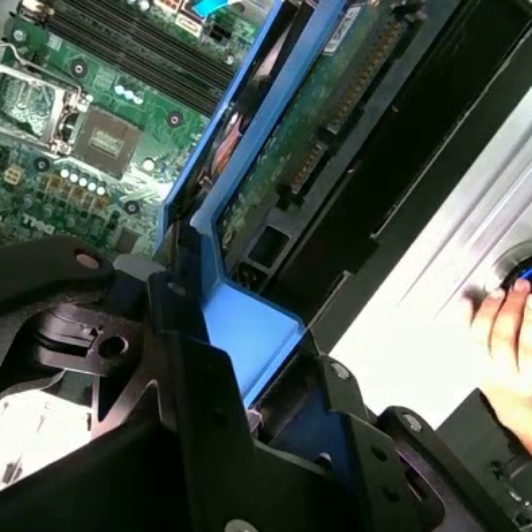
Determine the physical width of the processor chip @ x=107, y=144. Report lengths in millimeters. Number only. 40
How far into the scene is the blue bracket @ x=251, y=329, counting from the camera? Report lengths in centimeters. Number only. 13
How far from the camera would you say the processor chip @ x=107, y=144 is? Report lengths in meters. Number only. 0.39
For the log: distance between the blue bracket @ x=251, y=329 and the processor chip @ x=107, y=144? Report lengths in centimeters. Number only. 31
